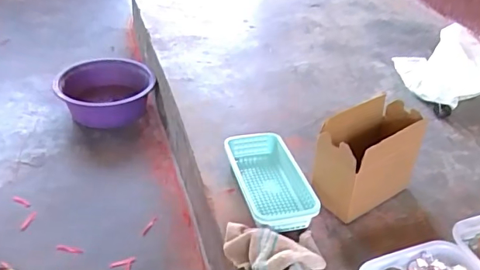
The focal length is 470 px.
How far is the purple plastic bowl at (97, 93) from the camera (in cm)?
146.5
